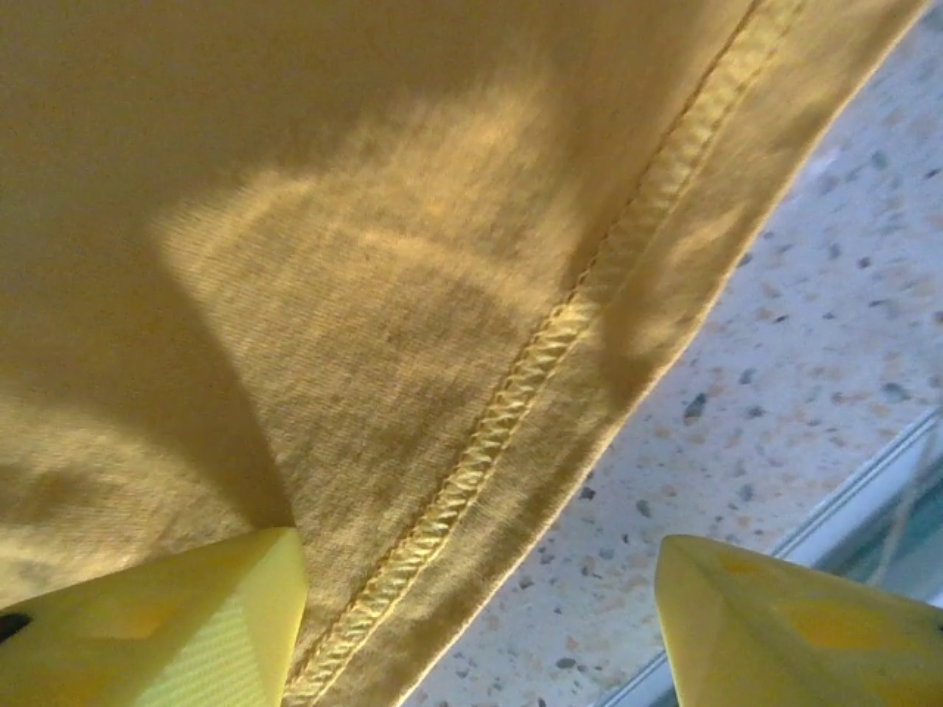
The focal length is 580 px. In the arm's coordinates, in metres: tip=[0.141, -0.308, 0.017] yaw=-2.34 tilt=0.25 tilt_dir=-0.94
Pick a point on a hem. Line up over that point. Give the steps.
Hem: at (509, 413)
Going straight down, the gripper lands at: (478, 545)
Error right in the picture: about 0.005 m
Error up in the picture: about 0.024 m
Picture right, in the arm's axes = (cos(yaw), sin(yaw)) = (cos(-2.34), sin(-2.34)) = (-0.696, -0.718)
Picture up, in the arm's axes = (-sin(yaw), cos(yaw)) = (0.718, -0.696)
Move = error right * picture right + error up * picture up = 0.005 * (-0.696, -0.718) + 0.024 * (0.718, -0.696) = (0.014, -0.020) m
Goal = tip + move = (0.141, -0.308) + (0.014, -0.020) = (0.155, -0.328) m
Distance to move = sqrt(0.014^2 + (-0.020)^2) = 0.024 m
Lined up before the move (within 0.02 m)? 0.024 >= 0.02, so no
